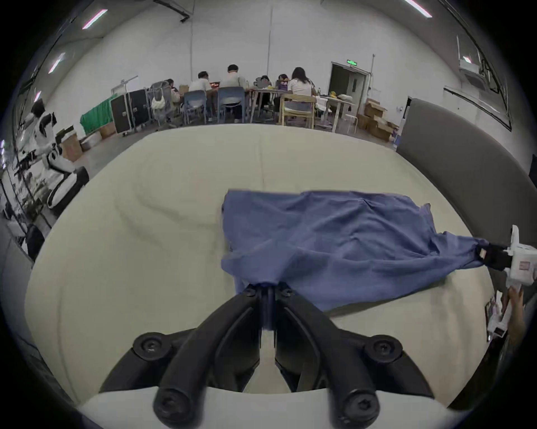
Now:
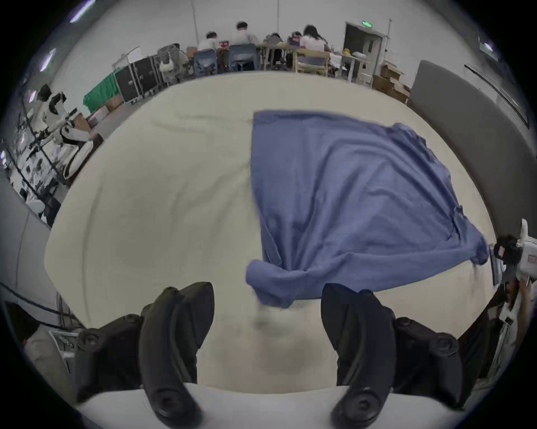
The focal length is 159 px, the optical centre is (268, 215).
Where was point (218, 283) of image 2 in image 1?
out of view
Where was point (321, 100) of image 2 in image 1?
[305, 170]
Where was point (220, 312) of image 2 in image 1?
out of view
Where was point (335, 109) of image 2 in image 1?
[322, 185]
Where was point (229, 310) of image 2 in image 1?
out of view
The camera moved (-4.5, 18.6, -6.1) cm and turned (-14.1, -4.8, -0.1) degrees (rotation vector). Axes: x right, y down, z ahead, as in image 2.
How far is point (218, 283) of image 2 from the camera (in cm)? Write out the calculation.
In image 1: out of view, so can't triangulate
Estimated depth ≈ 18.1 cm
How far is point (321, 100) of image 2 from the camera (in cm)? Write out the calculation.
In image 1: (305, 170)
Lens distortion: too large to triangulate
Estimated depth ≈ 48.5 cm
